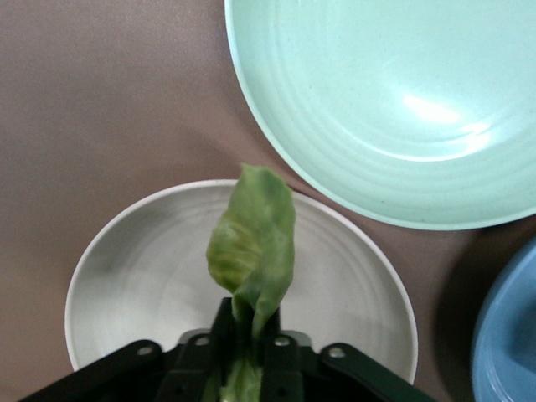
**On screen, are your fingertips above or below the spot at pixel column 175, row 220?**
below

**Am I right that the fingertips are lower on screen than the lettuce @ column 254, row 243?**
yes

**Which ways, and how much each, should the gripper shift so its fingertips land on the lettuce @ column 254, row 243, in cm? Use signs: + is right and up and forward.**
0.3, 4.8, -2.3

